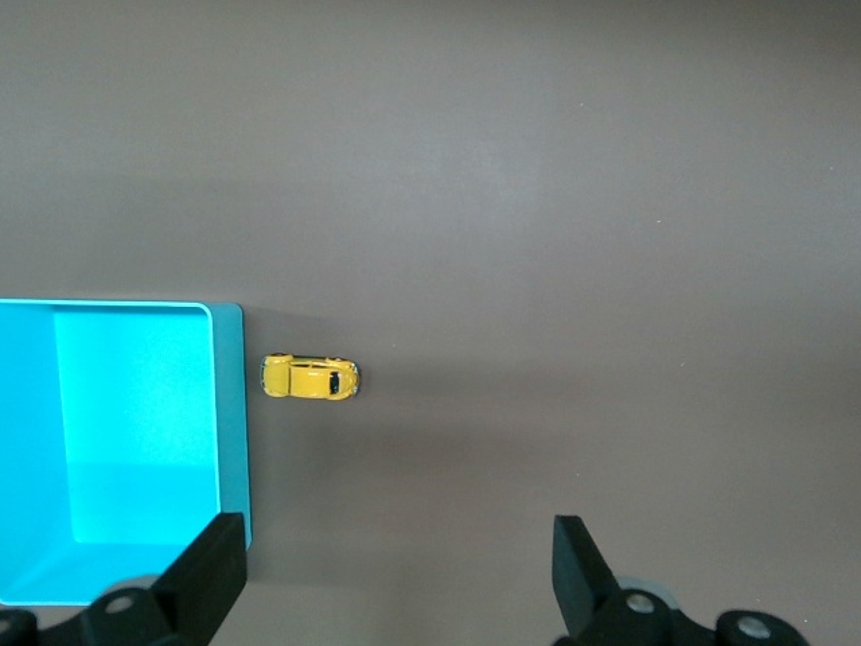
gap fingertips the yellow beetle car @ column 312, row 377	43.1 cm
